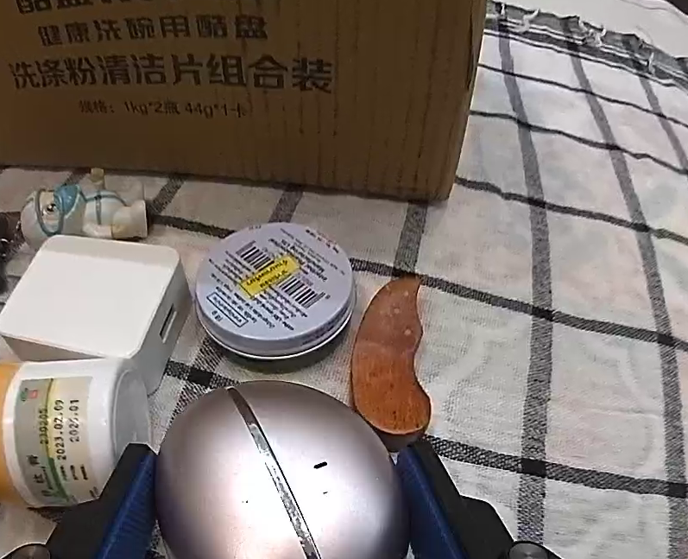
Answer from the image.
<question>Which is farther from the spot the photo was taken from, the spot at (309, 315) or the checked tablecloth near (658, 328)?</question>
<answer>the checked tablecloth near (658, 328)</answer>
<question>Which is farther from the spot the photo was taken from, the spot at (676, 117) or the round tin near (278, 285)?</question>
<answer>the spot at (676, 117)</answer>
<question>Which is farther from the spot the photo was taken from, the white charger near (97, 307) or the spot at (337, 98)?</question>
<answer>the spot at (337, 98)</answer>
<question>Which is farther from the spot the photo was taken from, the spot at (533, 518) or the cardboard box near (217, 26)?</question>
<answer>the cardboard box near (217, 26)</answer>
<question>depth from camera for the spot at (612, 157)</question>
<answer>24.8cm</answer>
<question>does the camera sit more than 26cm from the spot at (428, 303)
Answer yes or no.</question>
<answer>no</answer>
